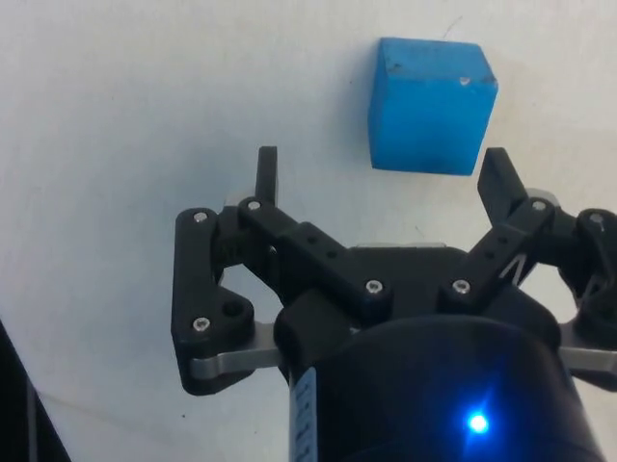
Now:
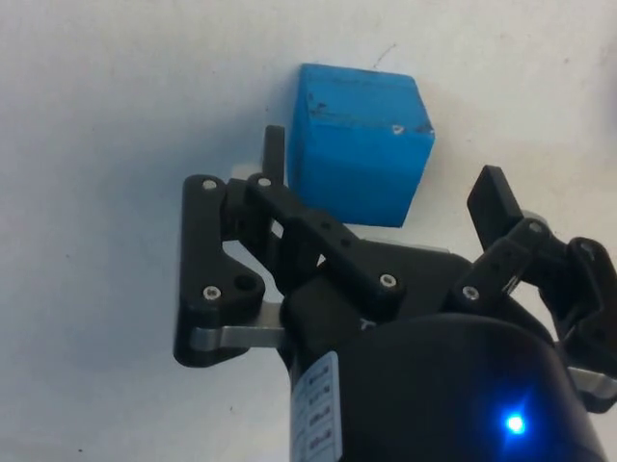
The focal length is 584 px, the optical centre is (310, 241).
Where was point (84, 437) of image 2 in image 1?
[188, 400]
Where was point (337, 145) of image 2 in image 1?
[412, 98]
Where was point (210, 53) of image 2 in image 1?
[303, 33]
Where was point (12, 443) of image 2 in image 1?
[126, 405]
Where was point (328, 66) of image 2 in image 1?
[403, 39]
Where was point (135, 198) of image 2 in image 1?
[239, 167]
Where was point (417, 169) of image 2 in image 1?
[483, 117]
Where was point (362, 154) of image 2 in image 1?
[434, 105]
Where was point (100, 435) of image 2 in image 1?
[202, 399]
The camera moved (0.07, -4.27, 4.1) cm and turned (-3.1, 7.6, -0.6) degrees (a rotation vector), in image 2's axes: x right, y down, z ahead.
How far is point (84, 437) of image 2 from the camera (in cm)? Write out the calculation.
In image 1: (188, 400)
Lens distortion: small
With the camera's turn undone = (188, 400) rotated by (3.1, -7.6, 0.6) degrees = (105, 370)
Disparity in y = 370 - 437 = -67 px
Pixels from centre = 370 - 241 = 129 px
Depth = (focal length × move down - pixels from centre × move ahead) / disparity = (584 × (-4.27) - 129 × 4.1) / (-67) = (-2493.68 - 528.9) / (-67) = -3022.58 / (-67) = 45.1 cm
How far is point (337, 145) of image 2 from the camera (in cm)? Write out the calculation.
In image 1: (412, 98)
Lens distortion: small
With the camera's turn undone = (412, 98) rotated by (3.1, -7.6, 0.6) degrees = (336, 67)
Disparity in y = 67 - 145 = -78 px
Pixels from centre = 67 - 241 = -174 px
Depth = (focal length × move down - pixels from centre × move ahead) / disparity = (584 × (-4.27) - (-174) × 4.1) / (-78) = (-2493.68 - (-713.4)) / (-78) = -1780.28 / (-78) = 22.8 cm
